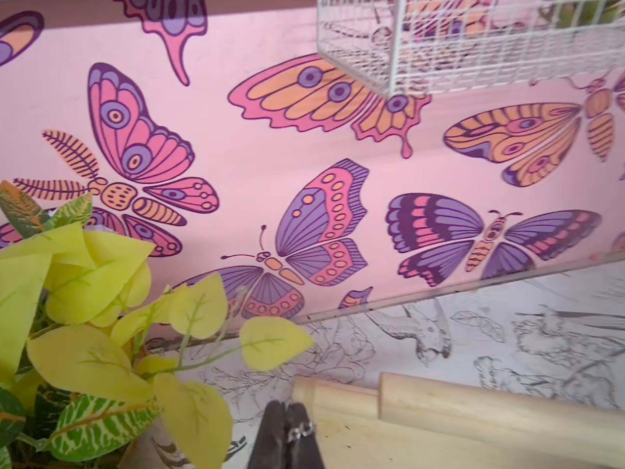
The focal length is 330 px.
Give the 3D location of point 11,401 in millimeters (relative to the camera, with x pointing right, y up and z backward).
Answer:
(-140, -73, -144)

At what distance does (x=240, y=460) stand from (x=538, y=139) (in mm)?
509

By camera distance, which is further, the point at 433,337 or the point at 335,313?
the point at 335,313

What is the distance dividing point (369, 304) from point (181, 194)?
1.017ft

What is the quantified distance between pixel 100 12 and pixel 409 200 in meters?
0.382

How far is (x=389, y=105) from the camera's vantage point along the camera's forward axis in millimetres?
377

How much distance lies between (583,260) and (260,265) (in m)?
0.539

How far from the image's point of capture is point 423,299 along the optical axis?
506mm

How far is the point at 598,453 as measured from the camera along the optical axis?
0.405 feet

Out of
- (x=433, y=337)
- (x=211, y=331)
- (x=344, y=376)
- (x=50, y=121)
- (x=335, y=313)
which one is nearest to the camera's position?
(x=211, y=331)

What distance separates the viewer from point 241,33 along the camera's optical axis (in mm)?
307

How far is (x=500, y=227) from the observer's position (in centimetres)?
52.2

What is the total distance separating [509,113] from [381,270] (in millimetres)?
247

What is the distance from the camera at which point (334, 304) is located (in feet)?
1.670

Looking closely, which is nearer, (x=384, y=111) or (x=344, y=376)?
(x=384, y=111)

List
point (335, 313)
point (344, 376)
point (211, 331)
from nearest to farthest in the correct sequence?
point (211, 331), point (344, 376), point (335, 313)

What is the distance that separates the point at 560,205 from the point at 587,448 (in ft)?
1.653

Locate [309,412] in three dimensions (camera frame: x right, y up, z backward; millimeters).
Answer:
(-5, -185, -368)

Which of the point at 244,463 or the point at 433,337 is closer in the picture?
the point at 244,463

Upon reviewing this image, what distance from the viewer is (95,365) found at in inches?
5.63

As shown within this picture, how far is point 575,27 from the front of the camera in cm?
28.2

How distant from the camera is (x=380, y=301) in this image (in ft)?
1.692

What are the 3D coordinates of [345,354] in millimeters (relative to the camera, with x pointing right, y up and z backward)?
(40, -145, -432)
